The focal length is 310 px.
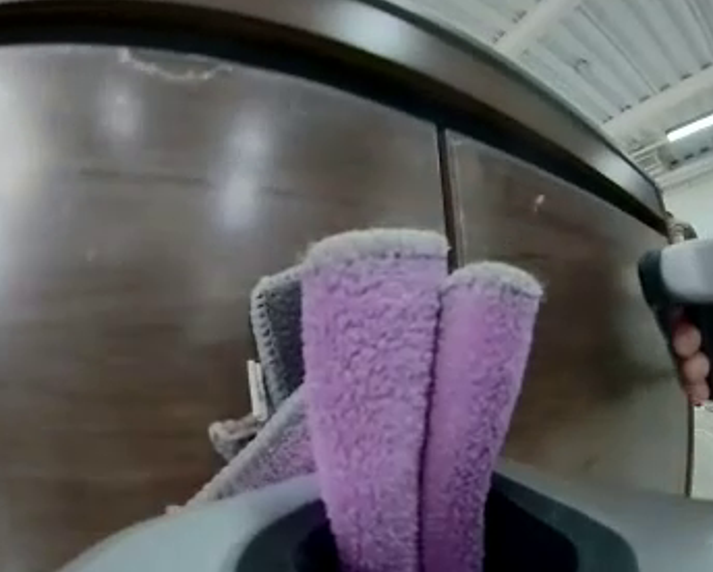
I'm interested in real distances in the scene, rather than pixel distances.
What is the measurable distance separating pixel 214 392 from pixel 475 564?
9.7cm

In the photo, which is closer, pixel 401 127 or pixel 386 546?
pixel 386 546

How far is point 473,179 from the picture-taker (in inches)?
6.01

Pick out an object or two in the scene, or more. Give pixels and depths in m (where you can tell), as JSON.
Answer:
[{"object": "cloth", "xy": [419, 403], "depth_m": 0.072}, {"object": "door", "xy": [34, 318]}]

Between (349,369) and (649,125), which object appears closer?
(349,369)

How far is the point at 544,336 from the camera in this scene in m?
0.16

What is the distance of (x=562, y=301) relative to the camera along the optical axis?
167 mm

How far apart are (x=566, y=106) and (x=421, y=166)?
19.4 centimetres

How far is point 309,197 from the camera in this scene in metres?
0.12

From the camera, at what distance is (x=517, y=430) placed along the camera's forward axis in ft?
0.45

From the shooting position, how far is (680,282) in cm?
8.0

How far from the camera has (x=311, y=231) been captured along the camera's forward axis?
12.3 cm

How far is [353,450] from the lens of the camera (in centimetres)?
7.2

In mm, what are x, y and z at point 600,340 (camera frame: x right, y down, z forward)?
(172, 38, 179)

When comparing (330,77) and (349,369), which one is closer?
(349,369)

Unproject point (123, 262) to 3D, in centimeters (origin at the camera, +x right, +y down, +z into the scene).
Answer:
(-7.3, -0.8, 9.0)

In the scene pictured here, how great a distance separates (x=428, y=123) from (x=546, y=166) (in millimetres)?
105

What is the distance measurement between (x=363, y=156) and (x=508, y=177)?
0.310 ft
